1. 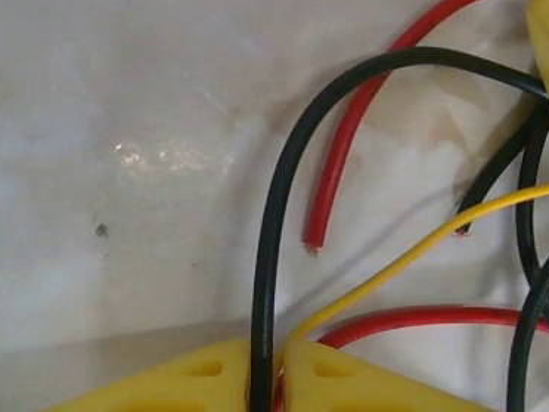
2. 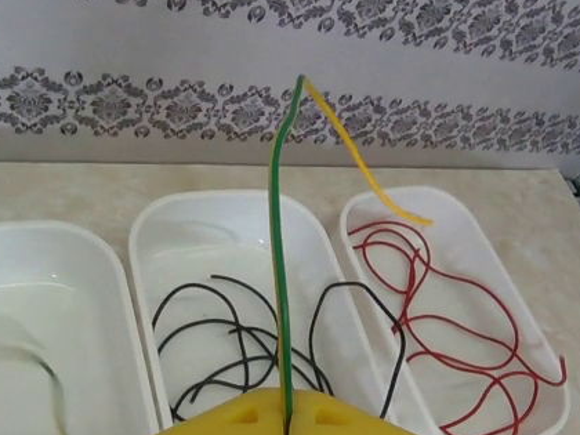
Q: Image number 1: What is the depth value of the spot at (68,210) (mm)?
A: 86
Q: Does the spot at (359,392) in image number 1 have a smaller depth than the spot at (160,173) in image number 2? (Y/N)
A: Y
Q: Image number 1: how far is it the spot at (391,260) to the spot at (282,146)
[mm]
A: 31
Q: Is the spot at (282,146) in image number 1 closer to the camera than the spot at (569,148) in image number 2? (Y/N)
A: Y
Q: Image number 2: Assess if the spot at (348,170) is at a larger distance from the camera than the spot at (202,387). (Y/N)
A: Y
